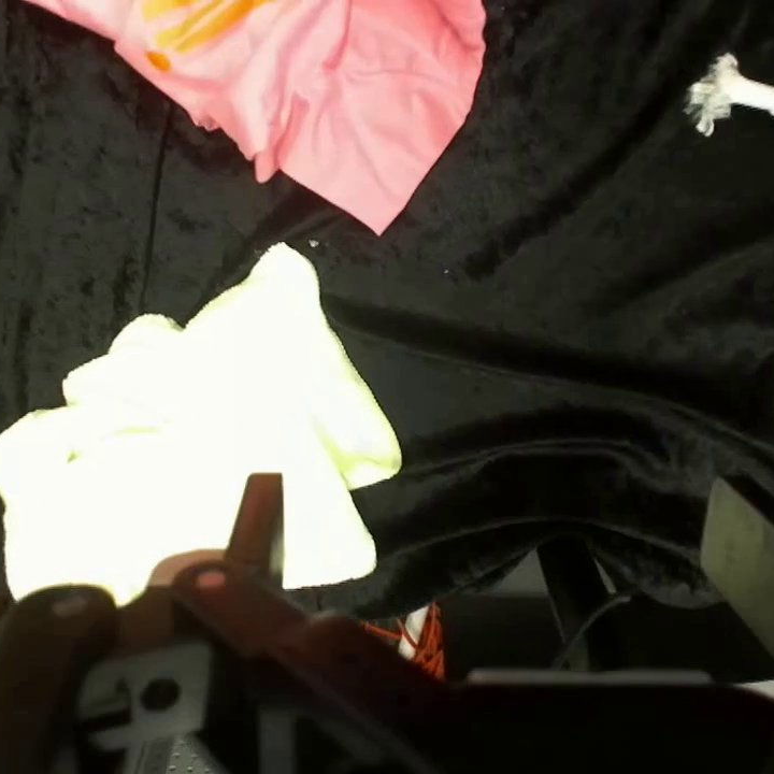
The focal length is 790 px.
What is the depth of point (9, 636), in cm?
9.9
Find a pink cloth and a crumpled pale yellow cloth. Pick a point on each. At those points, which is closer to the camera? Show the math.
Pink cloth: at (326, 98), depth ≈ 39.1 cm
Crumpled pale yellow cloth: at (186, 431), depth ≈ 43.9 cm
Comparison: 39.1 < 43.9
Answer: pink cloth
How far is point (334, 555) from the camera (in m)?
0.453
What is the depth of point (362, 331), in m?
0.443
